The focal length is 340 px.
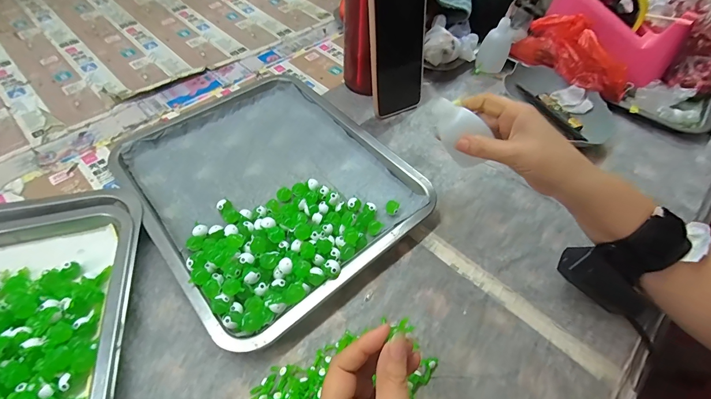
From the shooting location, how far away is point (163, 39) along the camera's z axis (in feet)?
1.880

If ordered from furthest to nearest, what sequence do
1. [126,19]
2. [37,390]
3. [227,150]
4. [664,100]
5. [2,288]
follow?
[126,19]
[664,100]
[227,150]
[2,288]
[37,390]

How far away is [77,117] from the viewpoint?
45.5 centimetres

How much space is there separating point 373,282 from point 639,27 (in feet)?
1.774

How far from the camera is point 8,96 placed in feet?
1.539

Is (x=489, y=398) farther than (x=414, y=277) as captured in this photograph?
No

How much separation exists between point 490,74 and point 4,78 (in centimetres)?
72.8

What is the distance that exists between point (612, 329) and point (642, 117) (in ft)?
1.071

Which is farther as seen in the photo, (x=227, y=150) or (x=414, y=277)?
(x=227, y=150)

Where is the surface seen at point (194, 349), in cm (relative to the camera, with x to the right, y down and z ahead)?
(-13.7, 12.8, 29.1)

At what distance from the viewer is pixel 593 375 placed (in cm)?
28.9

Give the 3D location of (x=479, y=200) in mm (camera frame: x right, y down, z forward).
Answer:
(144, 2, 397)

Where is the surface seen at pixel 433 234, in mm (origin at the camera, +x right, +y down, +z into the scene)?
(84, 38, 368)

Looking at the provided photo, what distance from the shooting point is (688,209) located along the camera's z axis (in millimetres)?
399

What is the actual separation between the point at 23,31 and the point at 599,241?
0.872 metres

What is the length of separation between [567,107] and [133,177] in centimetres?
57.4

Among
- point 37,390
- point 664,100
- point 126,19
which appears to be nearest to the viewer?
point 37,390

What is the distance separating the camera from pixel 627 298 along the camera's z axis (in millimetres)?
296

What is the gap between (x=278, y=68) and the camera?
544mm

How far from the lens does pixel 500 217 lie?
38.3 centimetres

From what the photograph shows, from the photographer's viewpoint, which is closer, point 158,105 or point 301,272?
point 301,272

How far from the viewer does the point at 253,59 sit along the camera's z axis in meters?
0.552

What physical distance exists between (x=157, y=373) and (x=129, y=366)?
2.5cm
